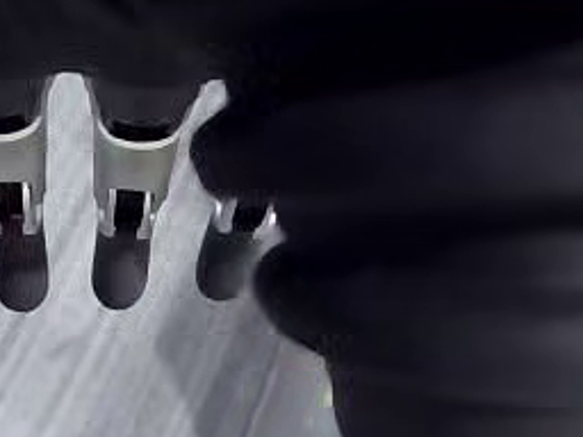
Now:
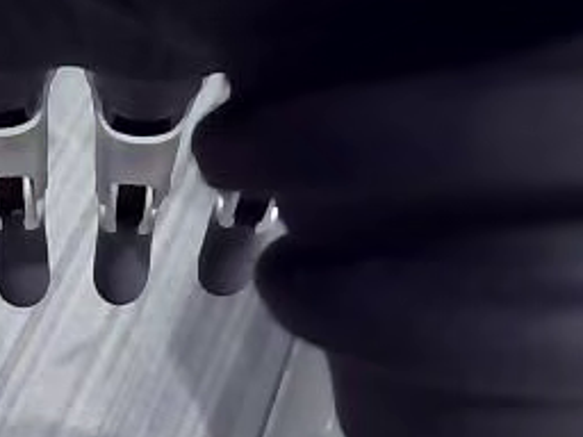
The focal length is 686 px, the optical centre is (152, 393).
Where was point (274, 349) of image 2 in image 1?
[262, 349]
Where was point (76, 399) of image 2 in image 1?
[64, 394]
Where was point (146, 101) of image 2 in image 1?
on the gripper
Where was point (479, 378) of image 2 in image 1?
on the gripper
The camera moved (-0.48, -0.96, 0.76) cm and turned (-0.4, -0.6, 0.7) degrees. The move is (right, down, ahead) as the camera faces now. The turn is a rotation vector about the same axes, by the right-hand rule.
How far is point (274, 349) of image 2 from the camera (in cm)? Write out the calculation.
Match in image 1: (262, 349)
Lens distortion: small
Without the rotation = (262, 349) rotated by (0.4, 0.6, -0.7) degrees = (269, 343)
Shift in y = 343 − 349 = -6 px, too small to triangulate
Depth by eye ≈ 71.3 cm
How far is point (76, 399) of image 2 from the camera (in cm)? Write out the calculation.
Match in image 1: (64, 394)
Lens distortion: small
Without the rotation = (64, 394) rotated by (0.4, 0.6, -0.7) degrees = (71, 390)
Shift in y = 390 − 399 = -9 px, too small to triangulate
Depth by eye ≈ 63.0 cm
